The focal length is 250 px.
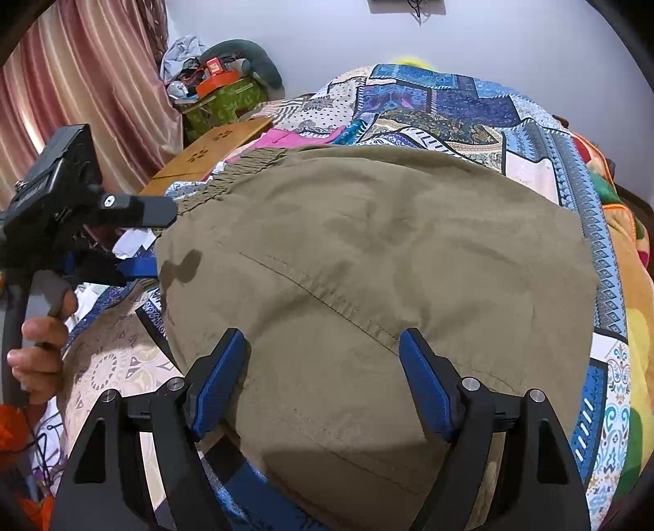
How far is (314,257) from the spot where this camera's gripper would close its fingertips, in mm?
45

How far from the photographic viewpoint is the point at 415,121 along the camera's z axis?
0.299m

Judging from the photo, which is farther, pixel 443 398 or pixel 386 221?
pixel 386 221

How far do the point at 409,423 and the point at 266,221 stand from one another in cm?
15.0

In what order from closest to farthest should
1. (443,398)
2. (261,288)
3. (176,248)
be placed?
(443,398) < (261,288) < (176,248)

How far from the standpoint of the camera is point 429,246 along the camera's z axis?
0.140 metres

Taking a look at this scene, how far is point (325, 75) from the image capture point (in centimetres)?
126.1

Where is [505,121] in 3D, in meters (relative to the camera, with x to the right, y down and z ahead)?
(0.381, -0.306, 0.342)

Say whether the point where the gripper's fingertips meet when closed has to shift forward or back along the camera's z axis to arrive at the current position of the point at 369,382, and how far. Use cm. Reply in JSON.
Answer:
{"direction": "back", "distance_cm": 3.3}

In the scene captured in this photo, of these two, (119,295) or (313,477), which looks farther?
(119,295)

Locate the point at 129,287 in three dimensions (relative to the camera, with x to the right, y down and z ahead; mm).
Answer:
(-198, 17, 209)

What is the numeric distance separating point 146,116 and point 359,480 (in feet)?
6.501

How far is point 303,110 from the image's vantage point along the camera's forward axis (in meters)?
0.582

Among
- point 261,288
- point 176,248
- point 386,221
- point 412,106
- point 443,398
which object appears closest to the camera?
point 443,398

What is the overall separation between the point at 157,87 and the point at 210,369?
2053 millimetres

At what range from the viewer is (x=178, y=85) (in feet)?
4.114

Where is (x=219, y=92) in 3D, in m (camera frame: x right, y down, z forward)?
(-0.599, -1.071, 1.144)

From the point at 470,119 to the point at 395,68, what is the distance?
36.2 cm

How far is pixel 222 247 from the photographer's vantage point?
0.541 feet

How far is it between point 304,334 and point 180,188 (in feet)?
1.411

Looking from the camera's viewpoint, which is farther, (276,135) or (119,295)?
(276,135)

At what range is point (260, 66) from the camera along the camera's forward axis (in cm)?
121.7

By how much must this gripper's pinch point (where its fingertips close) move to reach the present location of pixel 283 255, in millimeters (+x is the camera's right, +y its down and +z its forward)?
(-22, -45, 16)

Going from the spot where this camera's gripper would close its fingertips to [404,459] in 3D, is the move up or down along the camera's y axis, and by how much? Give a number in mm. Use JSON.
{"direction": "down", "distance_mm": 33}

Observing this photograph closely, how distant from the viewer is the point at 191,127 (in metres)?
1.398

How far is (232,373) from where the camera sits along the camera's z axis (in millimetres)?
90

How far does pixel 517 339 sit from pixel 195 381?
0.475 feet
